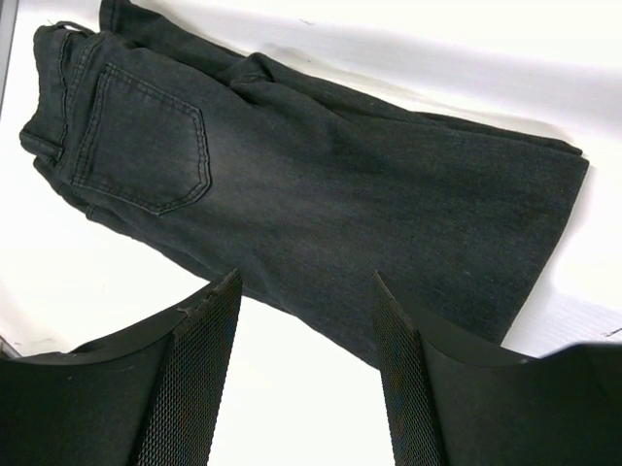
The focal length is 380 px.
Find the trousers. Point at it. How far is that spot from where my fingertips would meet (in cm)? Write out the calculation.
Where the fingertips would meet: at (304, 279), depth ≈ 14.9 cm
Trousers: at (217, 155), depth ≈ 31.5 cm
Ahead = object depth - fingertip depth = 31.5 - 14.9 = 16.6 cm
Right of the fingertips ≈ -7.9 cm
Down from the fingertips ≈ -8.1 cm
Total distance = √(ahead² + right² + down²) = √(16.6² + (-7.9)² + (-8.1)²) = 20.1 cm
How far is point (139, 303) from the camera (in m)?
0.409
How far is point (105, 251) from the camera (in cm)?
43.3
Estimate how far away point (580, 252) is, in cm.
23.2
